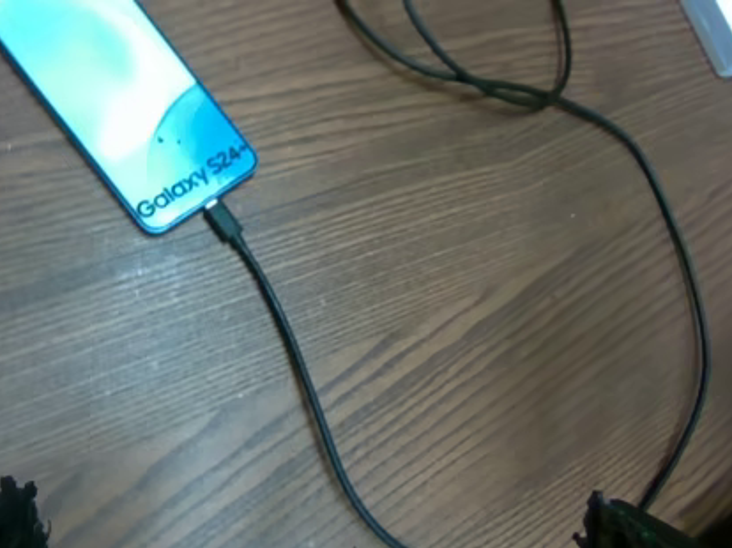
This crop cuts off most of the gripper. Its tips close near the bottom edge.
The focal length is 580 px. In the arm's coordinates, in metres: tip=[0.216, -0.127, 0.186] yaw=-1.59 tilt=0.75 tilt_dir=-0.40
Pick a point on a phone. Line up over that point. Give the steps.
Phone: at (168, 152)
Going straight down, the gripper lands at: (182, 476)
Gap right in the picture ≈ -0.018 m
Gap up in the picture ≈ 0.164 m
Picture right, in the arm's axes = (cos(yaw), sin(yaw)) = (cos(-1.59), sin(-1.59)) = (-0.019, -1.000)
Picture up, in the arm's axes = (-sin(yaw), cos(yaw)) = (1.000, -0.019)
Move = gap right × picture right + gap up × picture up = -0.018 × (-0.019, -1.000) + 0.164 × (1.000, -0.019) = (0.164, 0.015) m
Goal = tip + move = (0.216, -0.127) + (0.164, 0.015) = (0.380, -0.112) m
Length of the move = √(0.164² + 0.015²) = 0.165 m
Lined up before moving (within 0.02 m)? 0.165 ≥ 0.02, so no
